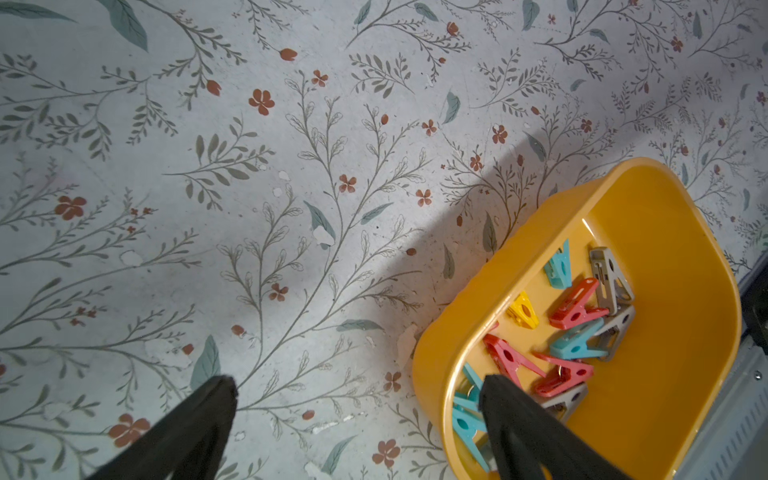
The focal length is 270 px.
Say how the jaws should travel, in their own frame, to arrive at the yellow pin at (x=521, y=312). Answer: Shift 12.0 cm right, 5.9 cm down and 10.4 cm forward.
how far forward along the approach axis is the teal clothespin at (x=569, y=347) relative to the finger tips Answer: About 9.8 cm.
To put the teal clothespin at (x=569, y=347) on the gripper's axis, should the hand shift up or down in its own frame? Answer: The gripper should go down.
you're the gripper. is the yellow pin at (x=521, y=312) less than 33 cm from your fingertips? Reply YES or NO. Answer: YES
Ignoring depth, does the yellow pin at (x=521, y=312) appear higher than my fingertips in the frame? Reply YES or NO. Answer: YES.
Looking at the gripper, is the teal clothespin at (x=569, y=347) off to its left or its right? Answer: The answer is right.
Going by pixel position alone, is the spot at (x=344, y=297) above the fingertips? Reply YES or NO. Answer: YES.
